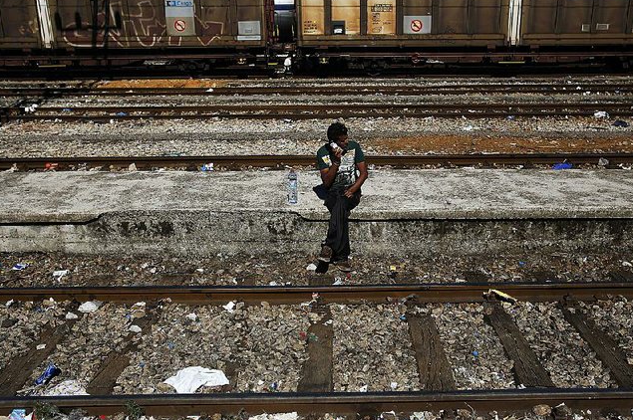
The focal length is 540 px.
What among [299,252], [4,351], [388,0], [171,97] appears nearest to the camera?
[4,351]

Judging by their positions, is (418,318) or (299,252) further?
(299,252)

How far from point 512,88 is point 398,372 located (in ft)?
43.9

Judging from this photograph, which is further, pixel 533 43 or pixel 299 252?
pixel 533 43

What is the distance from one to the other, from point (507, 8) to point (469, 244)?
48.0ft

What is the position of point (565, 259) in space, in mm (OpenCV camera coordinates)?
(2919, 578, 6208)

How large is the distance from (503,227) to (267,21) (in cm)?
1492

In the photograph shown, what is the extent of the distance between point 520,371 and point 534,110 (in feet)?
32.3

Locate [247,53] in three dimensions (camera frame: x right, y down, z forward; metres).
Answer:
(-2.41, -5.53, 19.13)

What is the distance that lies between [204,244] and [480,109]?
28.5ft

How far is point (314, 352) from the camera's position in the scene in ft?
14.9

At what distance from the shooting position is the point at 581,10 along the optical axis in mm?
18143

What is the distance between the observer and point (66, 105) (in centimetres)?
1457

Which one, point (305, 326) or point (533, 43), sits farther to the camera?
point (533, 43)

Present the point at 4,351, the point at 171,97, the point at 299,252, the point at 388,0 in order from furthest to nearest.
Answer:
the point at 388,0 → the point at 171,97 → the point at 299,252 → the point at 4,351

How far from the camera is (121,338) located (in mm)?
4873

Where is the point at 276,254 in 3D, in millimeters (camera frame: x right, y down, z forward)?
(-472, 529, 6510)

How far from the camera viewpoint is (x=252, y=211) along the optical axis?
6.45 metres

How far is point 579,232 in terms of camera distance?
6.36 m

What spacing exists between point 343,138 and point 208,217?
209 cm

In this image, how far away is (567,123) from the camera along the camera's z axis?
11.6m

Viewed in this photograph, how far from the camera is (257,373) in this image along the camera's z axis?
4.34m

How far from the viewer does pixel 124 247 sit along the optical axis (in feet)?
21.8
